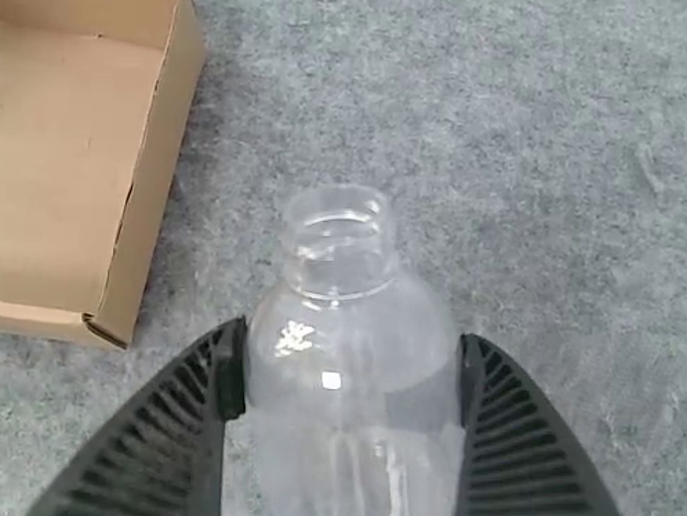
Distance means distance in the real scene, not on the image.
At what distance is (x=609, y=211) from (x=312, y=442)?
0.220 meters

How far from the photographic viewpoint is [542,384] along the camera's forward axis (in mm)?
271

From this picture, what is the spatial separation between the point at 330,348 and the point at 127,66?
0.773 feet

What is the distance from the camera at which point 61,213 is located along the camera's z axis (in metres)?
0.284

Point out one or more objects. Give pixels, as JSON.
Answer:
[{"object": "uncapped clear bottle", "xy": [341, 331]}]

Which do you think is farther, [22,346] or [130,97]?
[130,97]

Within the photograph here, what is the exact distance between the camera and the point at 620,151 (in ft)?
1.022

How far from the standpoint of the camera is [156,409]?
106 millimetres

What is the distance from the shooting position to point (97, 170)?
0.291 metres

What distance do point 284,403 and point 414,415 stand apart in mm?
28

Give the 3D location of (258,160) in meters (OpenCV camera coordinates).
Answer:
(-0.041, -0.047, 0.299)

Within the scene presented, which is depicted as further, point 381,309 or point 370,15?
point 370,15

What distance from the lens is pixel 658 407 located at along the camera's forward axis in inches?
10.59

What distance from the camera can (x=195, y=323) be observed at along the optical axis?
271mm

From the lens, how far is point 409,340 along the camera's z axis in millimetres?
136

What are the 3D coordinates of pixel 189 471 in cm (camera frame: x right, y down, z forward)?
(-2.3, 3.2, 9.4)

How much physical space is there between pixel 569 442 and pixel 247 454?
0.594 feet

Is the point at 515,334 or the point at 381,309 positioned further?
the point at 515,334
